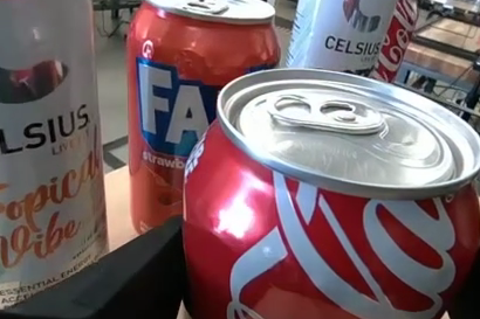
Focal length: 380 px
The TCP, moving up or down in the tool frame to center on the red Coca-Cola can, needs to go 2.5cm up.
